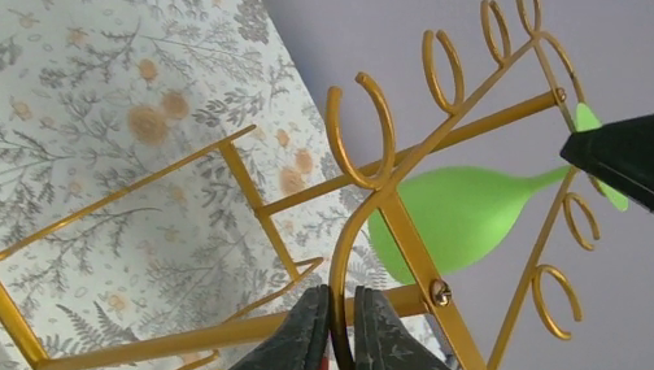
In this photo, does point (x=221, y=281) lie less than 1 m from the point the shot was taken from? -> yes
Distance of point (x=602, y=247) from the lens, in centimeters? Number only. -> 64.2
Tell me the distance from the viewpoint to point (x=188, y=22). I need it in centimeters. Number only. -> 59.4
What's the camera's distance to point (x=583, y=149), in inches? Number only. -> 8.4
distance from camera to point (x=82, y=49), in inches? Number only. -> 19.3
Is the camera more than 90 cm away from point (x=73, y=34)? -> no
